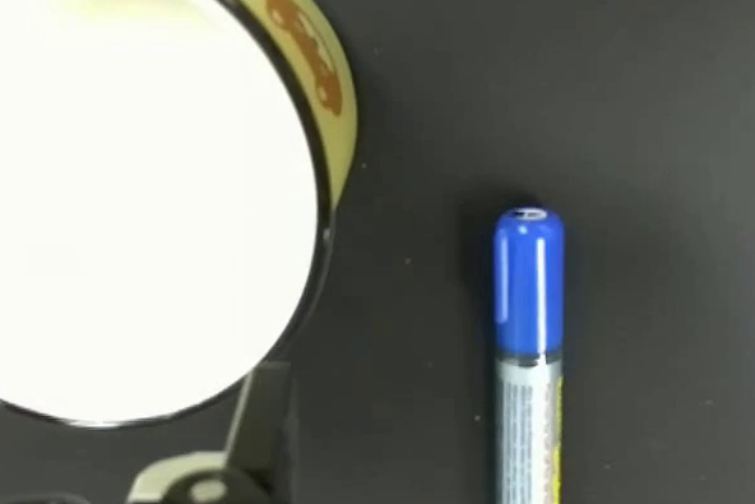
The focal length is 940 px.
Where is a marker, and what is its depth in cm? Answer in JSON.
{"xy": [528, 245], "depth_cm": 23.0}
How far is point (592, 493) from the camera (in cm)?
28.1
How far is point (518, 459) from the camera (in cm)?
25.3
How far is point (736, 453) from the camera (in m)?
0.271
